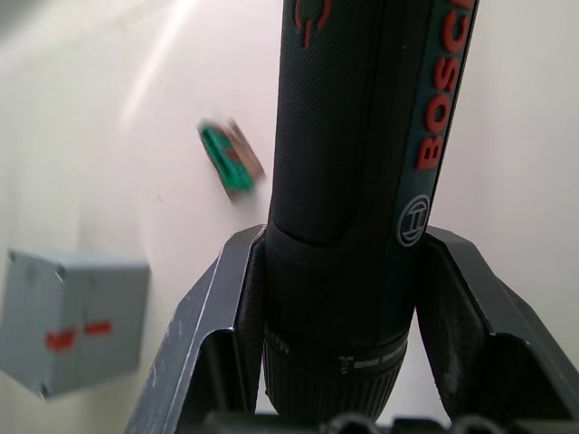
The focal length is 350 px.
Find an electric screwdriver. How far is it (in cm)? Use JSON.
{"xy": [371, 68], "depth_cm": 5.6}
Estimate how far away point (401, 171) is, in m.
0.061
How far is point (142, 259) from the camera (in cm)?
25.1
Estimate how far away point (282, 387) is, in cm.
8.6
